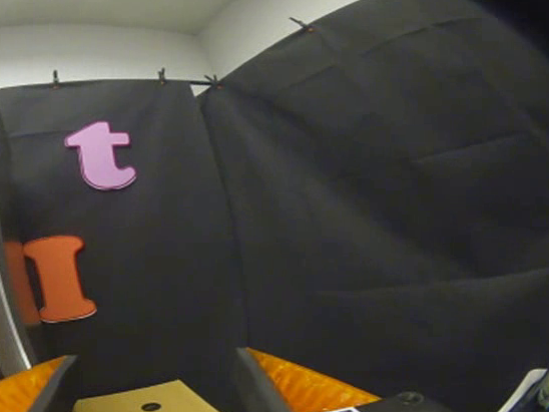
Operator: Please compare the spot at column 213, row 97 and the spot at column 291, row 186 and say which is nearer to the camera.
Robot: The closer one is the spot at column 291, row 186.
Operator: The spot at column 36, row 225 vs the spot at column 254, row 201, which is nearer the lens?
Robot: I'd say the spot at column 36, row 225.
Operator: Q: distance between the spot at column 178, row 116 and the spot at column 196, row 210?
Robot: My estimate is 37.1 cm.
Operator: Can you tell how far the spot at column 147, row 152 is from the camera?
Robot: Close to 94.5 cm.
